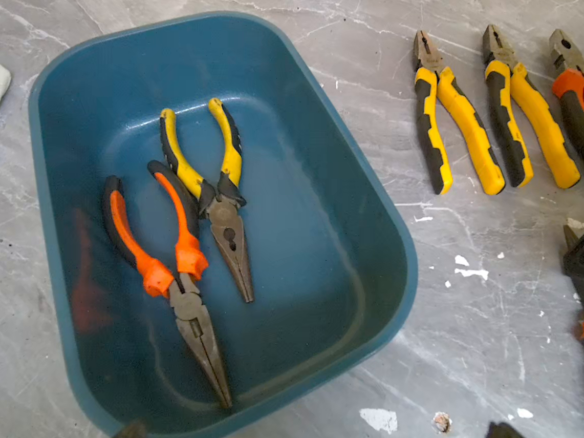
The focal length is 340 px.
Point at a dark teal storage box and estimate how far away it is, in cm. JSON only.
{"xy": [398, 248], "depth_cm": 18.0}
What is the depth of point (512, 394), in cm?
20.9
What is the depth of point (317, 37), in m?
0.341
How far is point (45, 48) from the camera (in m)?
0.315
